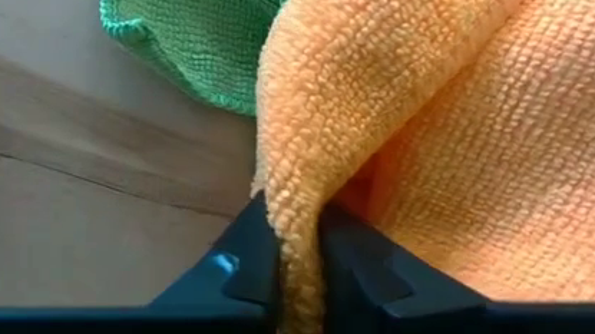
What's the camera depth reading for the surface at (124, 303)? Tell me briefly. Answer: The depth is 12.1 cm.
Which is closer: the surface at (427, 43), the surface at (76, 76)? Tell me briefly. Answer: The nearer one is the surface at (427, 43).
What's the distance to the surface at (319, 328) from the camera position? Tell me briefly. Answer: It's about 8.7 cm away.
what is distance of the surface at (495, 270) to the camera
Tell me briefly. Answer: Estimated at 10.7 cm.
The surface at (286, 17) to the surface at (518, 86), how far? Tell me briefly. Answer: Looks like 5.0 cm.
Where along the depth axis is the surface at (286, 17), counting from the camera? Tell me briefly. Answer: The depth is 9.3 cm.
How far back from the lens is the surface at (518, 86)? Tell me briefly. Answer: Approximately 9.9 cm.
